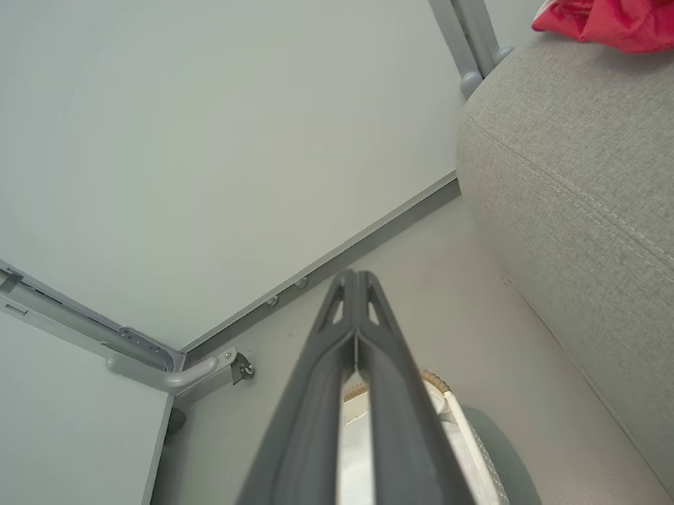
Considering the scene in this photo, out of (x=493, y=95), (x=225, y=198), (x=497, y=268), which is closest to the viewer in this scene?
(x=493, y=95)

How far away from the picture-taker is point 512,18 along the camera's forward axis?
0.58 metres

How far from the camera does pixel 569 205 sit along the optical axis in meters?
0.23

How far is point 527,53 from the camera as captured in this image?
0.33 m

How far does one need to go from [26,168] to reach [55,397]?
0.44m

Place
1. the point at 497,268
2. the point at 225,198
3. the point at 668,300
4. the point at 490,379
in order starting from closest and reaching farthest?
1. the point at 668,300
2. the point at 490,379
3. the point at 497,268
4. the point at 225,198

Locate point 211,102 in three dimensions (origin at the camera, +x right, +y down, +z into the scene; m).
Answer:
(-0.217, -0.260, 0.616)

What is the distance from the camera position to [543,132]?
268 millimetres

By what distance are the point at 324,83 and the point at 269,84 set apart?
0.304 feet

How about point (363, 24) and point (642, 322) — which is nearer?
point (642, 322)

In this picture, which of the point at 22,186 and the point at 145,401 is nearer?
the point at 22,186

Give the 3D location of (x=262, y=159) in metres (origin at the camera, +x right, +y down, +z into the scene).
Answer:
(-0.143, -0.180, 0.683)

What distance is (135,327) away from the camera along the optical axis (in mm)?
909

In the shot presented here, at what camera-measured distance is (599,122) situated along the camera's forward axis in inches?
9.01

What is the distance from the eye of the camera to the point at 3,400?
22.63 inches

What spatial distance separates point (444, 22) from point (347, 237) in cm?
44.1

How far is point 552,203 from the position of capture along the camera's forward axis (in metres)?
0.25

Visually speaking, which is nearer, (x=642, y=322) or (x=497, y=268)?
(x=642, y=322)

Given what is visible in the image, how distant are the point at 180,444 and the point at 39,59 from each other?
86.0cm

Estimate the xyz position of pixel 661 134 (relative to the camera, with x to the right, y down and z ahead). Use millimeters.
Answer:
(188, -69, 191)

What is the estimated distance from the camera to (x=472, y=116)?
36.9 cm

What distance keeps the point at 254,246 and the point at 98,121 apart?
1.190 ft

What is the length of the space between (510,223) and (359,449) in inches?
13.97
